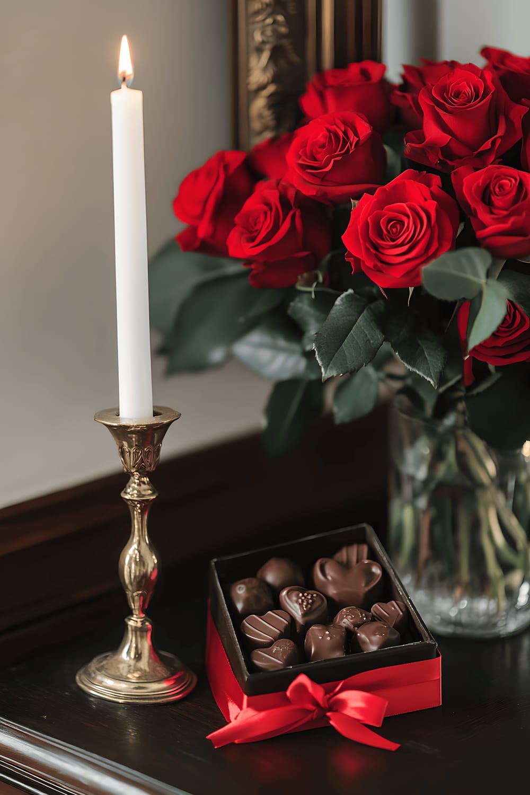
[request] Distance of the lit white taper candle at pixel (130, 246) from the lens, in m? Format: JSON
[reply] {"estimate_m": 0.796}
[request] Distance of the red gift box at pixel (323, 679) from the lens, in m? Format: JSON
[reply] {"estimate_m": 0.790}
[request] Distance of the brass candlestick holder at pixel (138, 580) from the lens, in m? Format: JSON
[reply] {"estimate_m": 0.844}
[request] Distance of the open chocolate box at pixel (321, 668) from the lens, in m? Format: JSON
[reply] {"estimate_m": 0.786}
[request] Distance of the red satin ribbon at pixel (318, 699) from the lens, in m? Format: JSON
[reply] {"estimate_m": 0.782}
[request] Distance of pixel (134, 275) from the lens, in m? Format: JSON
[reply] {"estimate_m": 0.799}
